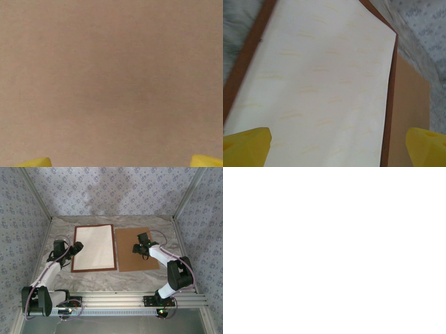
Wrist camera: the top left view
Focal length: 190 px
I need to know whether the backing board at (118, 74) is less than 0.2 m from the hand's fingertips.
yes

